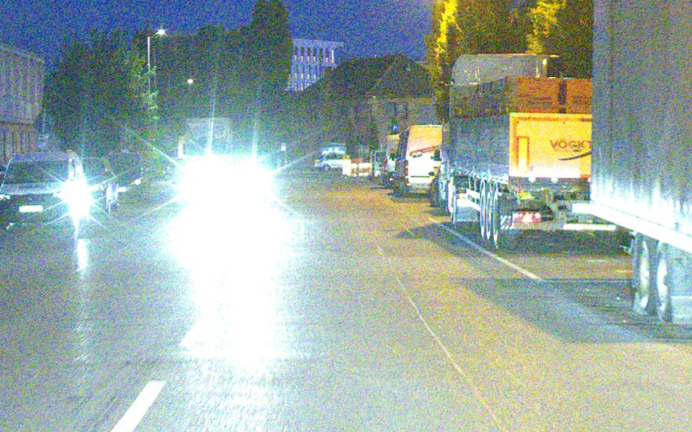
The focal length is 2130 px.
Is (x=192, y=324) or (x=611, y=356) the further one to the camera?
(x=192, y=324)

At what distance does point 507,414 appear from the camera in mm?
12402

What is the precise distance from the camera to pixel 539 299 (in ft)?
74.6

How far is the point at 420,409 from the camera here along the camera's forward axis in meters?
12.7

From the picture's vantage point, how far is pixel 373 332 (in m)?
18.4

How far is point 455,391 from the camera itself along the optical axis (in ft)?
44.7

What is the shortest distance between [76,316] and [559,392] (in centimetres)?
790

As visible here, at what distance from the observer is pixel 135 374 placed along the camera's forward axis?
48.3 ft

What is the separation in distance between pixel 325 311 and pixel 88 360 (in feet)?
17.4

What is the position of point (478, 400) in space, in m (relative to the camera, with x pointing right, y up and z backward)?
(0.81, -1.12, -13.07)

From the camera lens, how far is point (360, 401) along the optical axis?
13.0 m

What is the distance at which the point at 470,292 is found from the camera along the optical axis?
24.0 metres

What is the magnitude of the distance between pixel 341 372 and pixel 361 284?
10303 mm

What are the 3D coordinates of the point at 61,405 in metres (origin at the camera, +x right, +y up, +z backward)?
(-1.72, -1.14, -12.91)

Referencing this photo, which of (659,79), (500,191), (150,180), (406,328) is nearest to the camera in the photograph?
(406,328)

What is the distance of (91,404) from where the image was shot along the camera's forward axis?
12.9 m

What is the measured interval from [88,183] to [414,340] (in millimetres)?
33198

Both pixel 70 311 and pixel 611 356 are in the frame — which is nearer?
pixel 611 356

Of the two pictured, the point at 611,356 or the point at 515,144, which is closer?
the point at 611,356

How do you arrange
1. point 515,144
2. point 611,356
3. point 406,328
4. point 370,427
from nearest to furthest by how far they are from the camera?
1. point 370,427
2. point 611,356
3. point 406,328
4. point 515,144

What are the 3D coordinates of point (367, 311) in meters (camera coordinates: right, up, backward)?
(0.21, -0.93, -20.93)

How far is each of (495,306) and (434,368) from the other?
6.75 m

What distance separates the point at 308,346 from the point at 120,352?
151 centimetres
